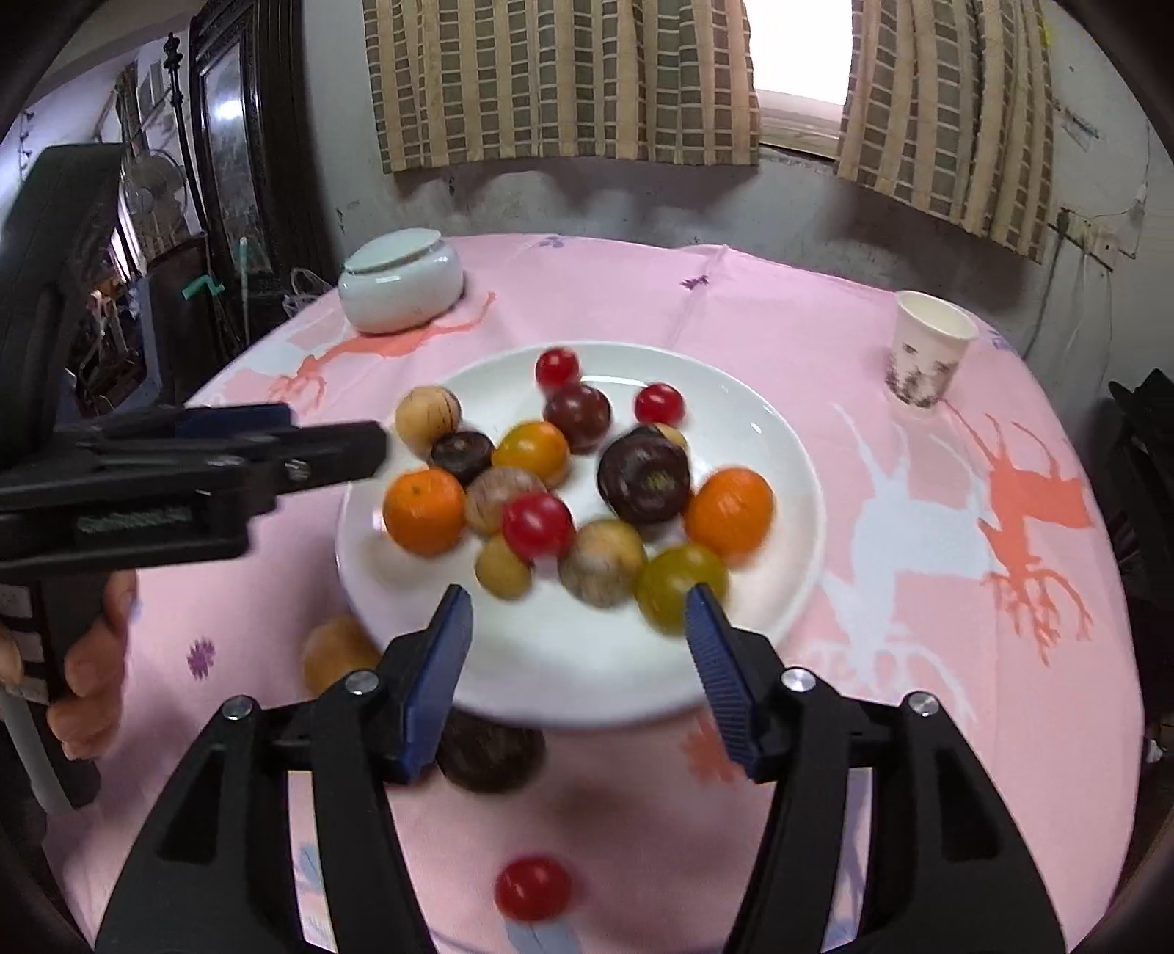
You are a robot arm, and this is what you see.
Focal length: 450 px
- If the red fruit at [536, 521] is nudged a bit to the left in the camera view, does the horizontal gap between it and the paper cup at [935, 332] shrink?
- no
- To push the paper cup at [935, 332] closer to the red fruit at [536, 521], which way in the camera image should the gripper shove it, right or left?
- left
